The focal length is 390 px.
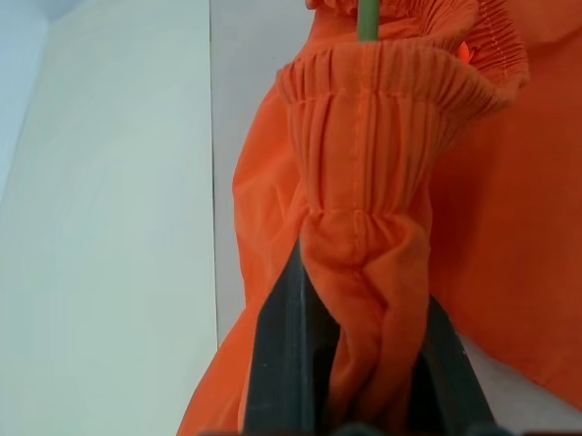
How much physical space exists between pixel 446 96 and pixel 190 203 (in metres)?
0.315

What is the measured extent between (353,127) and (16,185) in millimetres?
653

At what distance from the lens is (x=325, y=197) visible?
63 millimetres

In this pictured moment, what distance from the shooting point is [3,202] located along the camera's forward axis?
1.807ft

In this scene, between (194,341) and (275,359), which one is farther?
(194,341)

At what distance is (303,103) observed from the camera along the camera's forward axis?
63mm

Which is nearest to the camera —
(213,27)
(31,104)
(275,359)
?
(275,359)

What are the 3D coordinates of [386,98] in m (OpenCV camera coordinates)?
(0.015, -0.019, 0.060)

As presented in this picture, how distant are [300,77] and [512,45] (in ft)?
0.224

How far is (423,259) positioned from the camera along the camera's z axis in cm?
6.0

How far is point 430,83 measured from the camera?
6.0 cm

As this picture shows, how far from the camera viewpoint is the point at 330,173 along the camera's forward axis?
2.45 inches

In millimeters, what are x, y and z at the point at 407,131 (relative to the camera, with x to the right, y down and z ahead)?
(18, -14, 60)

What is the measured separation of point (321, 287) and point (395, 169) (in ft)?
0.072

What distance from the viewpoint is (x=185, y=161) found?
0.380 m

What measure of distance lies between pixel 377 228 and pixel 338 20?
0.079 m

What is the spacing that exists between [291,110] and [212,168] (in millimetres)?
301

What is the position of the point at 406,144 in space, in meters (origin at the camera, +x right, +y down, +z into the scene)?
(0.018, -0.011, 0.060)

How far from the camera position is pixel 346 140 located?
61mm

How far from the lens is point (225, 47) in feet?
1.355

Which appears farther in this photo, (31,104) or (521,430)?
(31,104)

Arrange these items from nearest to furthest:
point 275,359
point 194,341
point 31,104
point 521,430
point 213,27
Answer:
point 275,359 < point 521,430 < point 194,341 < point 213,27 < point 31,104

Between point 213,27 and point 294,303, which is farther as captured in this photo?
point 213,27
